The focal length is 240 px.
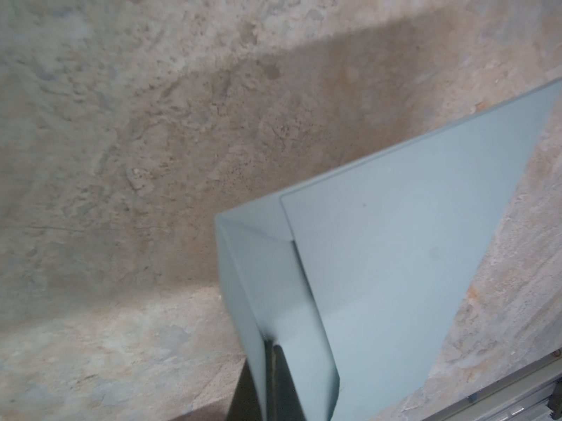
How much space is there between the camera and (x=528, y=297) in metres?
0.209

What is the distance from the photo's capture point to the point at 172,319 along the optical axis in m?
0.104

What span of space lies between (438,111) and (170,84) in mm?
116

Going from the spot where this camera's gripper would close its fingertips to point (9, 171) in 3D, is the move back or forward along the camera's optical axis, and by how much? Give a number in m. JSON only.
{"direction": "back", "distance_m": 0.024}

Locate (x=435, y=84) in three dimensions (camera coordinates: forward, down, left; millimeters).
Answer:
(112, -52, -68)

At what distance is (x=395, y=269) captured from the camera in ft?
0.416

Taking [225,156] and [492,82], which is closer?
[225,156]

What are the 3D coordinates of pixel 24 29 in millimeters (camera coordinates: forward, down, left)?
(62, -46, 69)

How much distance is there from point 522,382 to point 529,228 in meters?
0.223

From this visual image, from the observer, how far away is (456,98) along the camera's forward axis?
0.118m

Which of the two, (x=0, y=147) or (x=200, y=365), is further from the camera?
(x=200, y=365)

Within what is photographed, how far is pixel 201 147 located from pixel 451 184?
12.4 centimetres

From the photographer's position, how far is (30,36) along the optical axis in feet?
0.204

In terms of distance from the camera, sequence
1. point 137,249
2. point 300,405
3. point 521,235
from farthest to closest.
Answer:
1. point 521,235
2. point 137,249
3. point 300,405

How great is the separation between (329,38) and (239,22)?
34 mm

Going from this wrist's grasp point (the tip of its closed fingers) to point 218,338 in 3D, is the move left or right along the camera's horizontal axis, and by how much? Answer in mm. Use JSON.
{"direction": "left", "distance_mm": 27}

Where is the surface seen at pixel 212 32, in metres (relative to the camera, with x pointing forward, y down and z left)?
(0.077, -0.054, 0.022)

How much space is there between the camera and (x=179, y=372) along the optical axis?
115 mm

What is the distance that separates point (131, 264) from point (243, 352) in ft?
0.242

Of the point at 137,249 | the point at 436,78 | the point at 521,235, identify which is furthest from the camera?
the point at 521,235

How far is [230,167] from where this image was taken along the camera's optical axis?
9.2 centimetres

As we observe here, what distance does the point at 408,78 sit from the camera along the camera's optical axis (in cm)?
10.6

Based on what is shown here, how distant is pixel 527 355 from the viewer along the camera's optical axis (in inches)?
9.91

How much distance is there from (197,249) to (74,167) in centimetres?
4.9

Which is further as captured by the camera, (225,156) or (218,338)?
(218,338)

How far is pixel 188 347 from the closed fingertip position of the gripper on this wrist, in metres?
0.046

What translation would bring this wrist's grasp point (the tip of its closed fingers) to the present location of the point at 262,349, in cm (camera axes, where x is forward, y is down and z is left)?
(0.0, -0.2, 0.2)
